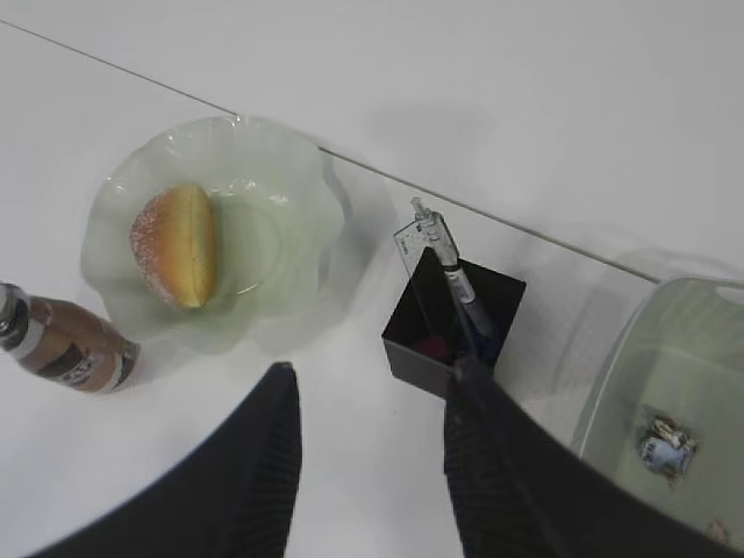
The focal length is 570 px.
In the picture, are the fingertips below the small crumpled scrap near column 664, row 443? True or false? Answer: false
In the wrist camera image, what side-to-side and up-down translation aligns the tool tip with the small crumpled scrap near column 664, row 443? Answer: 0.211 meters to the right and 0.213 meters down
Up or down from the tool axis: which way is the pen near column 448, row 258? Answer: down
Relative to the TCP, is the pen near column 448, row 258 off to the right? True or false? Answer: true
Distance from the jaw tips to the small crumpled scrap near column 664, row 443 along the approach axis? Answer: 0.208 meters
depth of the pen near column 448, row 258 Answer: 0.369 meters
